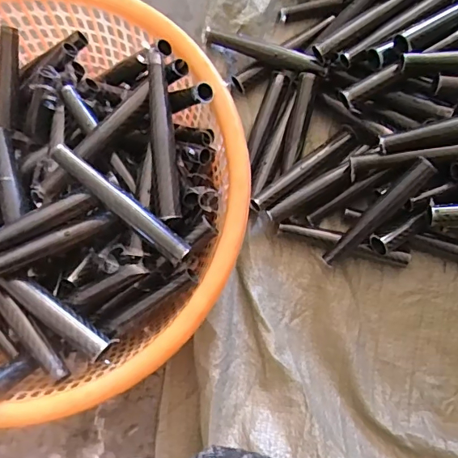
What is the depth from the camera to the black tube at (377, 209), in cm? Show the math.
Edges: (325, 262), (432, 163)
True size across the view ≈ 15.3 cm
Size in the image = √((432 − 325)² + (262 − 163)²) = 146 px
Focal length ≈ 460 px
Depth = focal length × true size ÷ size in the image = 460 × 15.3 ÷ 146 = 48.2 cm
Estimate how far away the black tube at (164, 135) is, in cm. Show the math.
Edges: (152, 47), (169, 219)
True size across the view ≈ 16.2 cm
Size in the image = √((169 − 152)² + (219 − 47)²) = 173 px
Depth = focal length × true size ÷ size in the image = 460 × 16.2 ÷ 173 = 43.1 cm
